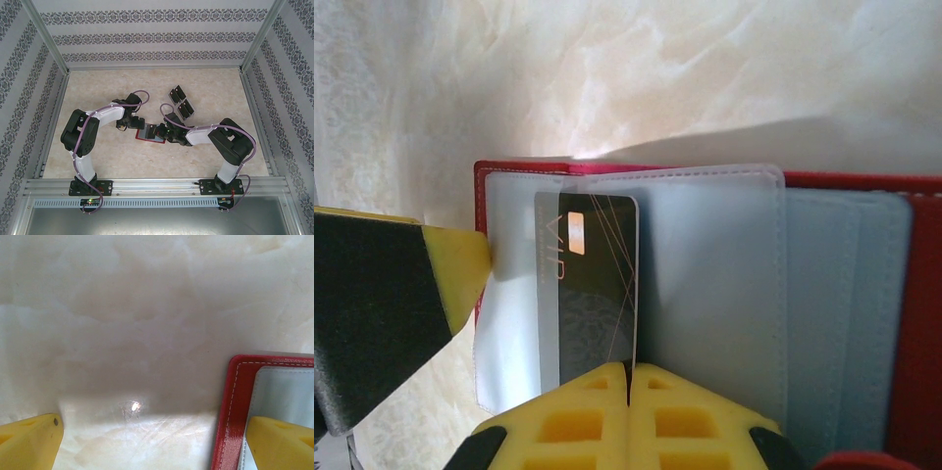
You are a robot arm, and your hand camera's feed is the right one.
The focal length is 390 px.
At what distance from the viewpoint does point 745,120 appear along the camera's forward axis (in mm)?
78

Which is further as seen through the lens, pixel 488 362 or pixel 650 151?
pixel 488 362

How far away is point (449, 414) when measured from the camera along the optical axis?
0.227 metres

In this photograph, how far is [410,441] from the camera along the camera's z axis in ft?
0.987

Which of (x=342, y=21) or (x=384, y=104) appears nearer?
(x=384, y=104)

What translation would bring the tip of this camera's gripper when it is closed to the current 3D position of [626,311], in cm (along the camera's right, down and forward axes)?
(-0.1, -1.8, 0.1)

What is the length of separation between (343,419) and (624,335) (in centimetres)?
7.6

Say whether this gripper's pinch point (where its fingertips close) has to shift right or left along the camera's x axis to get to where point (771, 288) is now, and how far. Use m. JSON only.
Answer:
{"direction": "right", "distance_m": 0.027}

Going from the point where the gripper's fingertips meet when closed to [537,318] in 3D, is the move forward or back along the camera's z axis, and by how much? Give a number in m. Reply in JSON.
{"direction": "forward", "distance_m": 0.033}

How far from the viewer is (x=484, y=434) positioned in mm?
61

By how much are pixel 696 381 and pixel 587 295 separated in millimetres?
35

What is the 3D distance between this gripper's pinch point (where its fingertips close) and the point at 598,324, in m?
0.017

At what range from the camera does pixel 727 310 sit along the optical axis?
81mm

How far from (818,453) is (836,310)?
28 millimetres

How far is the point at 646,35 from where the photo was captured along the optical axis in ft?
0.304

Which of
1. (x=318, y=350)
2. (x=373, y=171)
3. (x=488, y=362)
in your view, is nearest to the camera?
(x=318, y=350)

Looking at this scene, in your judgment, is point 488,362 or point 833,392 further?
point 488,362

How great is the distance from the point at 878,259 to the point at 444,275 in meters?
0.110

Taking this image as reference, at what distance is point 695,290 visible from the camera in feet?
0.283

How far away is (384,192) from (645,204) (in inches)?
9.72

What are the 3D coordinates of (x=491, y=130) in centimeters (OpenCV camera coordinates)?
(-5.4, -4.3, 15.1)

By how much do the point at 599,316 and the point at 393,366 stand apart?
0.060 meters

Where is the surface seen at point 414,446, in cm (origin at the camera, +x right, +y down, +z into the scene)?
(-16.4, 15.9, 29.3)

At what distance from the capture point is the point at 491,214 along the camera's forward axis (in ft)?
0.481

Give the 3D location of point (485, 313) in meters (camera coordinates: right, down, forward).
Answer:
(-0.057, 0.030, 0.156)

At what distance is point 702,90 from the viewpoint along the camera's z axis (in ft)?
0.275

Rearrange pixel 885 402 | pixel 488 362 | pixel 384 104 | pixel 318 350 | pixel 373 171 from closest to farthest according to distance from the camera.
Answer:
pixel 885 402 < pixel 318 350 < pixel 488 362 < pixel 384 104 < pixel 373 171
